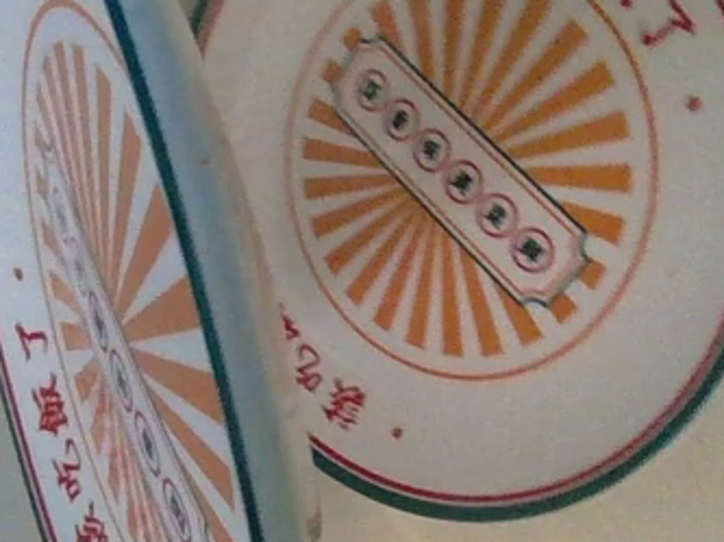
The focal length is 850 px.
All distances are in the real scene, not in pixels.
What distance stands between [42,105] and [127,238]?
0.106ft

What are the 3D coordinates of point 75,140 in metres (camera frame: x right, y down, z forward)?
(-0.048, -0.022, 0.140)

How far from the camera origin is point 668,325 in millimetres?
202

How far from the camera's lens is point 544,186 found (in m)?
0.21

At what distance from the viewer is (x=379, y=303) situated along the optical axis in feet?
0.82

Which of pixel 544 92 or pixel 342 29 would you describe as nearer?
pixel 544 92

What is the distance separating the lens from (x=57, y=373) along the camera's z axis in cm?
18.0

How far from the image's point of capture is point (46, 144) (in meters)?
0.15

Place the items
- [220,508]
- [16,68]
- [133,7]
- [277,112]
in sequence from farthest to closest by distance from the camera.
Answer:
[277,112], [16,68], [220,508], [133,7]

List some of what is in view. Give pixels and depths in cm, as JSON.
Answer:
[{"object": "like plate", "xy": [494, 164], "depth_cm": 22.1}]

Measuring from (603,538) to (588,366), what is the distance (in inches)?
2.02

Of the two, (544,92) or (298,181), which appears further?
(298,181)

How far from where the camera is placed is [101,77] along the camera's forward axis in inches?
4.90

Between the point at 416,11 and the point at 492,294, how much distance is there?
7.7 cm

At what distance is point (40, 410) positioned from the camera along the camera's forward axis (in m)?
0.19

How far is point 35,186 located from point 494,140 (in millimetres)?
114

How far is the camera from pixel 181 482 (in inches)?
5.48

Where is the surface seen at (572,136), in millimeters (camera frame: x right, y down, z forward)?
(50, -32, 207)
